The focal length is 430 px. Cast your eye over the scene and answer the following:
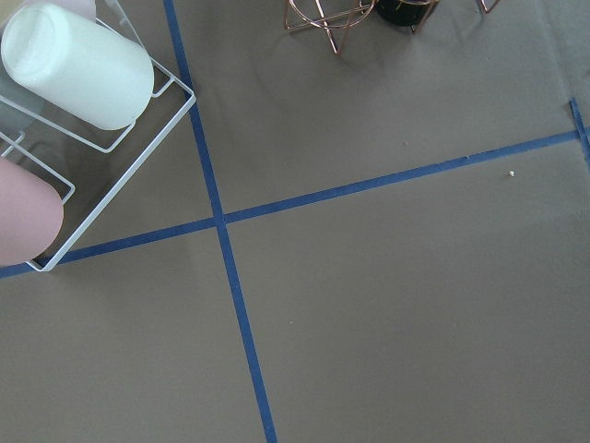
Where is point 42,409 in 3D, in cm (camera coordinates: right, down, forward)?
(-23.3, 17.1, 39.4)

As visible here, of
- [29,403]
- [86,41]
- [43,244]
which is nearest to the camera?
[86,41]

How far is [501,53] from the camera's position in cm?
46.4

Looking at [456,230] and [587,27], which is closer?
[456,230]

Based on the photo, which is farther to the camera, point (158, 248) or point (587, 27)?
point (587, 27)

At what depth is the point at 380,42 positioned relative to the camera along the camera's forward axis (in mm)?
455

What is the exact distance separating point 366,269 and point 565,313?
0.696 ft

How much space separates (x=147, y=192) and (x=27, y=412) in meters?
0.230

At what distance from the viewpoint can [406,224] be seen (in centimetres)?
43.7

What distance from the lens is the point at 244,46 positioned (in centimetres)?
44.4

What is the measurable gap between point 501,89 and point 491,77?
0.016m

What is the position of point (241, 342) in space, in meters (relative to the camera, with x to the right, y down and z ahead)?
(-0.051, 0.114, 0.413)

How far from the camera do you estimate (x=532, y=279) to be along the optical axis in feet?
1.446

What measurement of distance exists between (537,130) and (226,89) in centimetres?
33.3

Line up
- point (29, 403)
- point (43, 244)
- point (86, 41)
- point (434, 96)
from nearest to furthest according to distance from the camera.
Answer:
point (86, 41), point (43, 244), point (29, 403), point (434, 96)

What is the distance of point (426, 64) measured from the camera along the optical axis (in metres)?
0.456

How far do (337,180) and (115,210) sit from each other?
22.1 cm

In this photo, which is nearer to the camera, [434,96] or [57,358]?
[57,358]

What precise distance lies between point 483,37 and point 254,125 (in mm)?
267

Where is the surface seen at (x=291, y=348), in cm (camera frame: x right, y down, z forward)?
(-0.4, 12.1, 41.6)

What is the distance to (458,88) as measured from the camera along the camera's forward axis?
45.6cm

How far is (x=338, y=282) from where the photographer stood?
42.6 cm

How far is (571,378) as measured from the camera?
0.433 m
